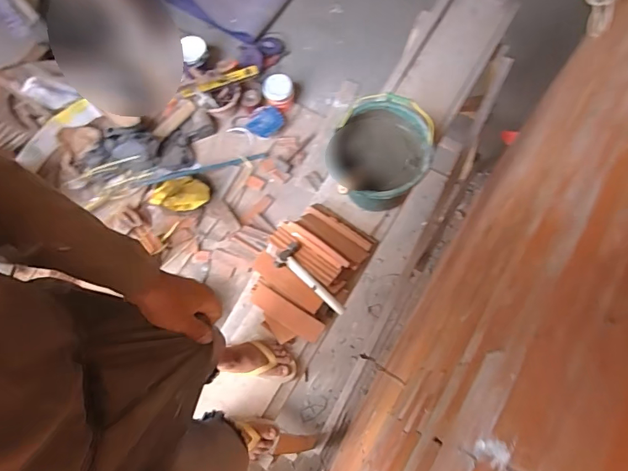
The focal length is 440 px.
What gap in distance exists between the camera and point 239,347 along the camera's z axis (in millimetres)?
1255

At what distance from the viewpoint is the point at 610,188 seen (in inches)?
17.62

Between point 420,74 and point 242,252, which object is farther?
point 242,252

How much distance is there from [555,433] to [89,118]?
285.2 cm

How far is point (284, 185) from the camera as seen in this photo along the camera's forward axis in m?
2.58

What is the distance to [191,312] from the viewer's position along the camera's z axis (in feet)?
1.78

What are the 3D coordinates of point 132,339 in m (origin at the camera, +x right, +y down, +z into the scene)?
(-0.203, 0.117, 0.496)

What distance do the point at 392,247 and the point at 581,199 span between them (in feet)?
6.26

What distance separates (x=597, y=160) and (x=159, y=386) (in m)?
0.59

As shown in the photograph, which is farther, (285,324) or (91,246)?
(285,324)

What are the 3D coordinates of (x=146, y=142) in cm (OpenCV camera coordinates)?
(-93.3, -51.8, 252.2)

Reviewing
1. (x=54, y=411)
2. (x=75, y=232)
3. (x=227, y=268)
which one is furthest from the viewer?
(x=227, y=268)

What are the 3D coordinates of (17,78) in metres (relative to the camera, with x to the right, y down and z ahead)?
(-1.485, -0.788, 2.322)

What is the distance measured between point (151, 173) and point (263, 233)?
763 millimetres

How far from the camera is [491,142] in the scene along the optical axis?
2.39 meters

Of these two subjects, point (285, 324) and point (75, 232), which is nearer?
point (75, 232)

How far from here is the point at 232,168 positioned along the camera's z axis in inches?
103.82

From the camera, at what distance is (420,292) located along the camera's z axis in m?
2.31

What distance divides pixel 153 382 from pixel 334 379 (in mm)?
1846

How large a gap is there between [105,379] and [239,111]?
96.12 inches

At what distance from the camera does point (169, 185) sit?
8.057 feet

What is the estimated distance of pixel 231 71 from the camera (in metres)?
2.62

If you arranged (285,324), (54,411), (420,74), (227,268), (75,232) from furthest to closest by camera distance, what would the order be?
(227,268) > (420,74) > (285,324) > (75,232) > (54,411)
